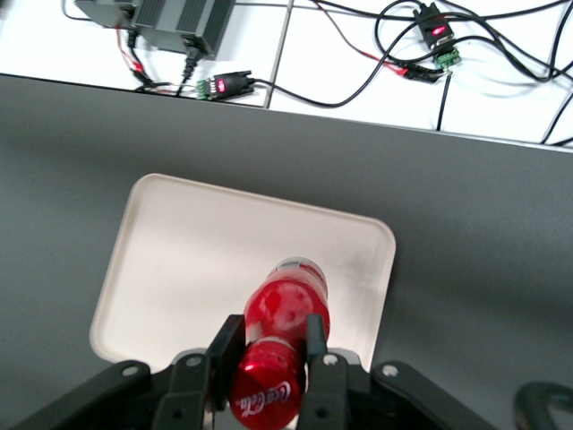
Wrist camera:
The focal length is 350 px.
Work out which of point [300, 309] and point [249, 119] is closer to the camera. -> Point [300, 309]
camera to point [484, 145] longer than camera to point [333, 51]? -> Nope
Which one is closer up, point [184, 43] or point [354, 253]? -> Point [354, 253]
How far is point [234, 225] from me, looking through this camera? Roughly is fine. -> 0.48 m
